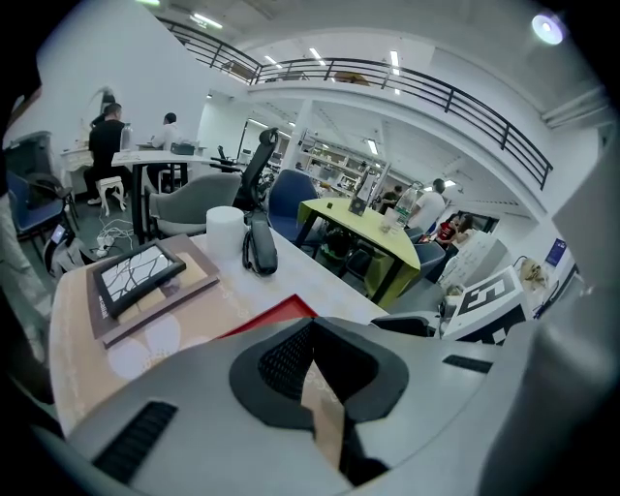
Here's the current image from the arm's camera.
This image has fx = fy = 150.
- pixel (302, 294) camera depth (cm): 31
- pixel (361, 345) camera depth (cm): 6
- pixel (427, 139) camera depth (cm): 211
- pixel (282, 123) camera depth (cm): 404
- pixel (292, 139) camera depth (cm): 284
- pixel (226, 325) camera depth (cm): 20
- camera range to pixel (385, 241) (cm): 63
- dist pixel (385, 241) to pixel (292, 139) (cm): 333
